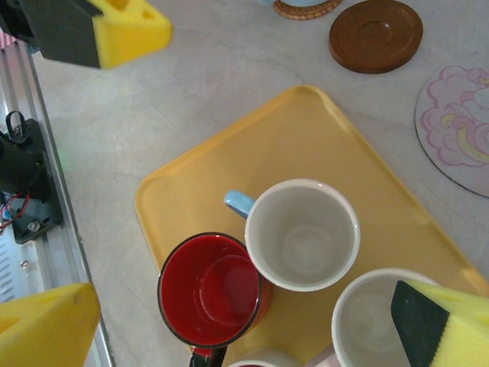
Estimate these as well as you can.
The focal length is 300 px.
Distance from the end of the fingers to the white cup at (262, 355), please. roughly 18.4 cm
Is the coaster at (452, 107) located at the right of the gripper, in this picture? yep
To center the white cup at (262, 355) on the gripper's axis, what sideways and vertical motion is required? 1.6 cm to the right, 16.0 cm down
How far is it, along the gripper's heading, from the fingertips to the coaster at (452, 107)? roughly 26.3 cm
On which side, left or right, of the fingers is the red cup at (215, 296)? left
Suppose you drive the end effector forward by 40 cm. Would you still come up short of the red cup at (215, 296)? nope
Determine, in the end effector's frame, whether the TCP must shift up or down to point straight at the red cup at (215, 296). down
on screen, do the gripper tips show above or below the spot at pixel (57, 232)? below
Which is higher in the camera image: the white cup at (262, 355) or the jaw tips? the jaw tips
